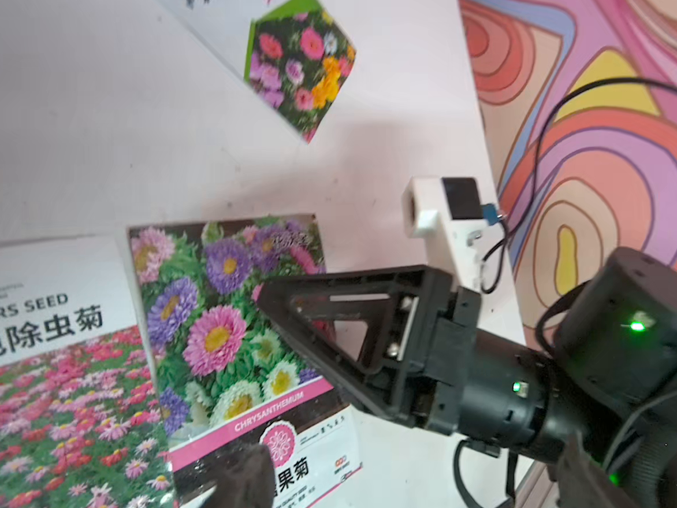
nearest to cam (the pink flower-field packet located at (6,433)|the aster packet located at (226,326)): the pink flower-field packet
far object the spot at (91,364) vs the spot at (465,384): the spot at (91,364)
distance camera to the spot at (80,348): 20.0 centimeters
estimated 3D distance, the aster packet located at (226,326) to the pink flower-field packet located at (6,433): 9.2 centimeters
